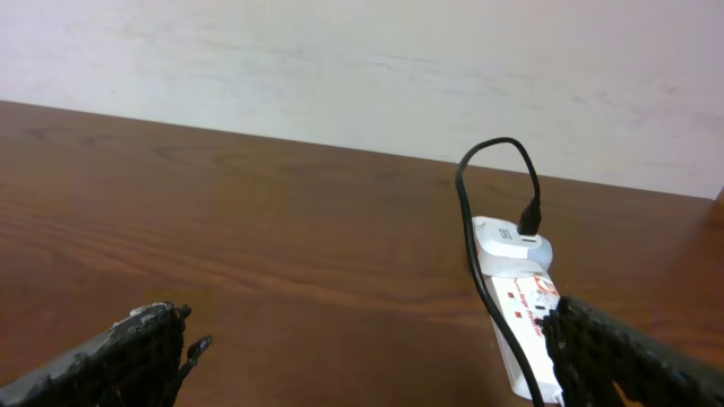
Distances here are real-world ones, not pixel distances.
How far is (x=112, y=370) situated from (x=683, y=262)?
22.43 inches

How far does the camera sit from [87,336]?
0.892 ft

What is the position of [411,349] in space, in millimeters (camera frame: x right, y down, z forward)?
(41, 116, 287)

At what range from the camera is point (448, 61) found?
0.545 metres

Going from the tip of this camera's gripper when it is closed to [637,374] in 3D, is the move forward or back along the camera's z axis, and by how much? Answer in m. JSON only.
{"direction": "back", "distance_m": 0.032}

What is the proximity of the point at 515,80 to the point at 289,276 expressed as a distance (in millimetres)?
444

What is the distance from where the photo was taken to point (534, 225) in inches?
13.36

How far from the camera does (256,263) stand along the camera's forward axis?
35.6cm

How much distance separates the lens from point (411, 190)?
0.511 metres

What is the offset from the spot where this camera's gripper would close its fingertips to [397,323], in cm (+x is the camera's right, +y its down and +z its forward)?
(3.3, 6.8, 21.4)

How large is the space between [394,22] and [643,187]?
1.643ft

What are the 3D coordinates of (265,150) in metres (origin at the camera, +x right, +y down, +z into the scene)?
(-0.147, -0.080, 0.578)

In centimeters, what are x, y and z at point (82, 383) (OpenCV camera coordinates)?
(-4.8, 3.2, 6.3)

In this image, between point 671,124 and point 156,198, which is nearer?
point 156,198

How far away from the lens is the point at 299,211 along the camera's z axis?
1.447ft

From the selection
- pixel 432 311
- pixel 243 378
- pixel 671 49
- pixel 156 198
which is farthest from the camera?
pixel 671 49

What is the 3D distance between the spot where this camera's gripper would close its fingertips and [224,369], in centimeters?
20.8

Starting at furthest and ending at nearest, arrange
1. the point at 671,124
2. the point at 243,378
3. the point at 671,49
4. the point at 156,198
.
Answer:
the point at 671,124 > the point at 671,49 > the point at 156,198 > the point at 243,378

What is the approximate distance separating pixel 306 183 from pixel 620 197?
49.1 centimetres

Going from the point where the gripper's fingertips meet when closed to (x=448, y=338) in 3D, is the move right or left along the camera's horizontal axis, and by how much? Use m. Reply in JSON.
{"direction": "right", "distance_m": 0.074}

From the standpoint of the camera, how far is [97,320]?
0.933 ft

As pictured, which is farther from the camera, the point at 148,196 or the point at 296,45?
the point at 296,45

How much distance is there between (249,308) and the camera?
0.309 meters

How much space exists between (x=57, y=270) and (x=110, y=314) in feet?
0.274

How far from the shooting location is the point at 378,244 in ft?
1.312

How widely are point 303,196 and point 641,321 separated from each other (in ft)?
1.258

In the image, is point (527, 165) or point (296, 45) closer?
point (296, 45)
